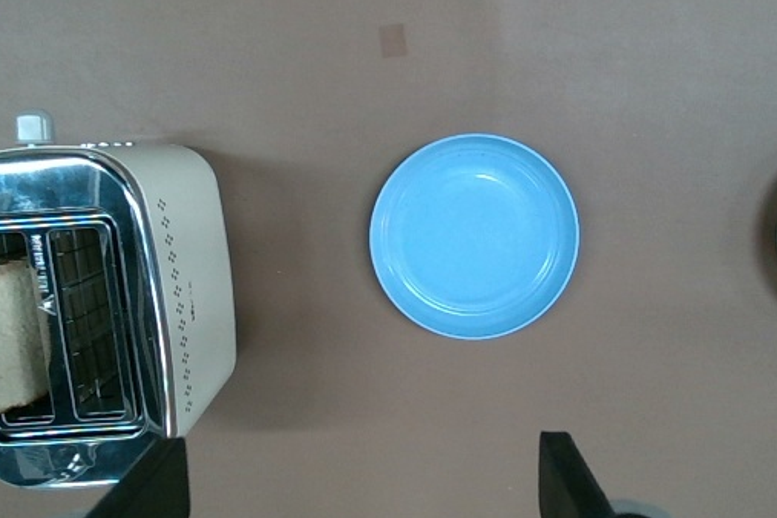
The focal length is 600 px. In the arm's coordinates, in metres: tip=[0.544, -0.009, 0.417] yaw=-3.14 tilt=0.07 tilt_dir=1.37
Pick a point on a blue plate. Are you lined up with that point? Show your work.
Blue plate: at (477, 229)
Spot straight below the gripper: (400, 219)
Gap right in the image ≈ 0.075 m
Gap up in the image ≈ -0.011 m
Image right, in the arm's axes = (cos(yaw), sin(yaw)) = (cos(-3.14), sin(-3.14)) = (-1.000, -0.002)
Image up, in the arm's axes = (-sin(yaw), cos(yaw)) = (0.002, -1.000)
Move = gap right × image right + gap up × image up = 0.075 × (-1.000, -0.002) + (-0.011) × (0.002, -1.000) = (-0.075, 0.011) m
New position = tip + move = (0.544, -0.009) + (-0.075, 0.011) = (0.469, 0.002) m
Length of the move = √((-0.075)² + 0.011²) = 0.076 m
Lined up (within 0.02 m)? 0.076 ≥ 0.02, so no
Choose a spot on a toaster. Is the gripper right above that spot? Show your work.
Toaster: at (115, 224)
Spot straight below the gripper: (400, 219)
Gap right in the image ≈ -0.190 m
Gap up in the image ≈ 0.026 m
Image right, in the arm's axes = (cos(yaw), sin(yaw)) = (cos(-3.14), sin(-3.14)) = (-1.000, -0.002)
Image up, in the arm's axes = (-sin(yaw), cos(yaw)) = (0.002, -1.000)
Move = gap right × image right + gap up × image up = -0.190 × (-1.000, -0.002) + 0.026 × (0.002, -1.000) = (0.190, -0.026) m
New position = tip + move = (0.544, -0.009) + (0.190, -0.026) = (0.734, -0.035) m
Length of the move = √(0.190² + (-0.026)²) = 0.192 m
Lined up (within 0.02 m)? 0.192 ≥ 0.02, so no
